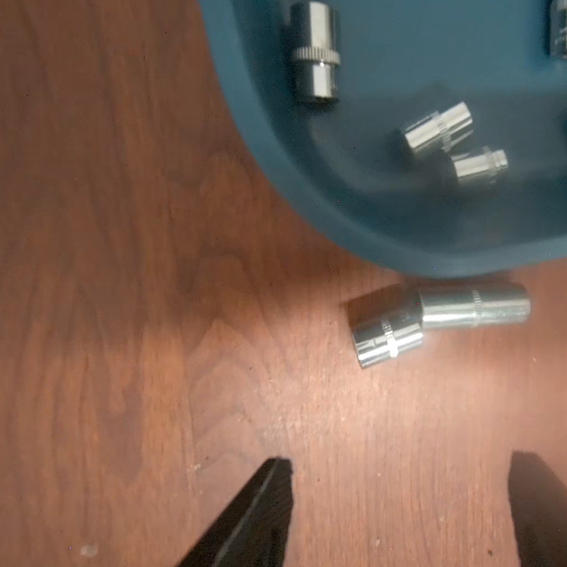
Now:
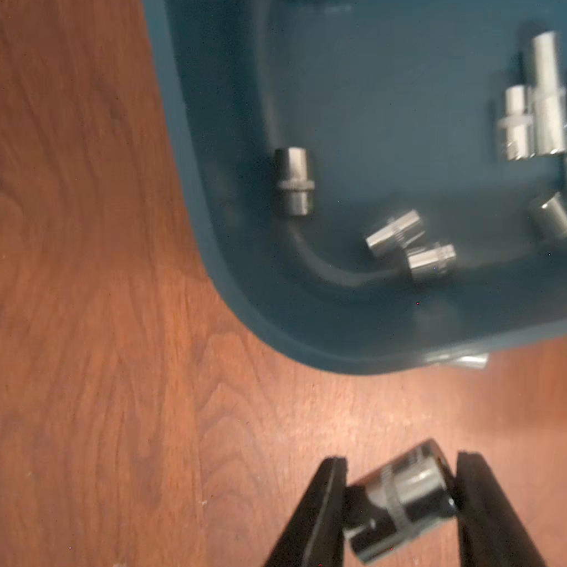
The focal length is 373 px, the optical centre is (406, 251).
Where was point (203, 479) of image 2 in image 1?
[196, 438]
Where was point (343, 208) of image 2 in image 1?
[371, 102]
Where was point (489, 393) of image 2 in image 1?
[523, 333]
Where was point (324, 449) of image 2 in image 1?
[343, 398]
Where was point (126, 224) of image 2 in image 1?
[82, 104]
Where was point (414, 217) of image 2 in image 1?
[464, 112]
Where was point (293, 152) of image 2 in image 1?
[315, 9]
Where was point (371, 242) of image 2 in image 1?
[412, 141]
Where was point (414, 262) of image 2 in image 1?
[461, 169]
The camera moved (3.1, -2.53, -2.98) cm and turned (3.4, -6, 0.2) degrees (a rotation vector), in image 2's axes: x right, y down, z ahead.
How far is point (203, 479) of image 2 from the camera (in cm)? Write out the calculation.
Same point in image 1: (196, 438)
Lens distortion: small, but non-square pixels can throw off triangulation
Depth ≈ 17.9 cm
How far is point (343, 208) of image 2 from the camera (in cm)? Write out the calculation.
Same point in image 1: (371, 102)
Lens distortion: small, but non-square pixels can throw off triangulation
Depth ≈ 17.3 cm
